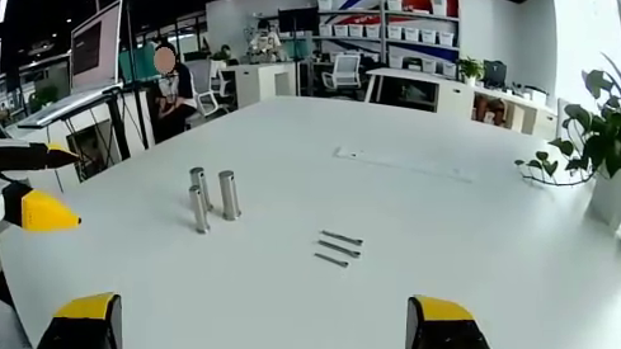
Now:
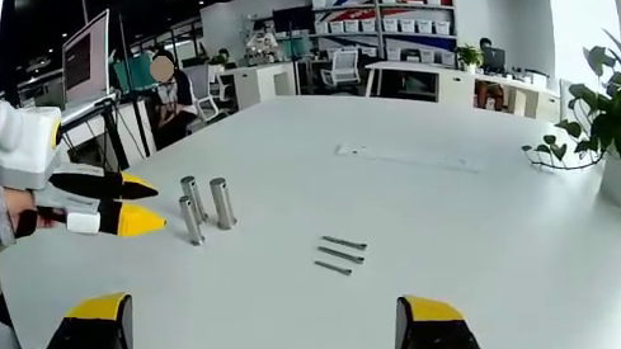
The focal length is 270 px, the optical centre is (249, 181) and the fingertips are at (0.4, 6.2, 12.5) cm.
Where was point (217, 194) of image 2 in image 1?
[225, 186]
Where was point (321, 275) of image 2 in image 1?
[320, 267]
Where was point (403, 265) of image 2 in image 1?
[398, 264]
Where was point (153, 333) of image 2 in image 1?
[152, 320]
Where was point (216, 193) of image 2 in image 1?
[224, 185]
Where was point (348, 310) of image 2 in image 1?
[345, 300]
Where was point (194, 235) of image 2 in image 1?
[201, 224]
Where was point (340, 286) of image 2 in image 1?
[338, 279]
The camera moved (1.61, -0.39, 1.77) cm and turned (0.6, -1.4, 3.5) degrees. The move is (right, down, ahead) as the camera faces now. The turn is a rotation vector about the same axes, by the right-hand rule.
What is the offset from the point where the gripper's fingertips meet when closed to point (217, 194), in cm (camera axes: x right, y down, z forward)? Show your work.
Same point in image 1: (225, 186)
Lens distortion: small
With the camera's turn undone = (225, 186) rotated by (-0.6, 1.4, -3.5) degrees = (232, 190)
Shift in x = 232 - 217 = 15 px
Pixels from centre = 232 - 249 = -17 px
Depth = (focal length * move right - pixels from centre * move ahead) / shift = (270 * 1.61 - (-17) * 1.77) / 15 = (434.7 - (-30.09)) / 15 = 464.79 / 15 = 31.0 cm
Right of the camera = (x - centre x) * depth / focal length = (217 - 249) * 31.0 / 270 = -3.7 cm
Down from the camera = (y - centre y) * depth / focal length = (194 - 181) * 31.0 / 270 = 1.5 cm
Offset = (right, down, depth) - fingertips = (-3.7, 1.5, 31.0) - (0.4, 6.2, 12.5) = (-4.1, -4.7, 18.5) cm
Between the fingers? no
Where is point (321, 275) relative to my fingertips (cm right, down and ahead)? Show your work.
Same point in image 1: (320, 267)
Lens distortion: small
With the camera's turn undone = (320, 267) rotated by (-0.6, 1.4, -3.5) degrees = (333, 266)
Shift in x = 333 - 321 = 12 px
Pixels from centre = 333 - 249 = 84 px
Depth = (focal length * move right - pixels from centre * move ahead) / shift = (270 * 1.61 - 84 * 1.77) / 12 = (434.7 - 148.68) / 12 = 286.02 / 12 = 23.8 cm
Right of the camera: about 6.8 cm
Down from the camera: about 8.9 cm
Offset = (right, down, depth) - fingertips = (6.8, 8.9, 23.8) - (0.4, 6.2, 12.5) = (6.4, 2.7, 11.3) cm
Between the fingers? no
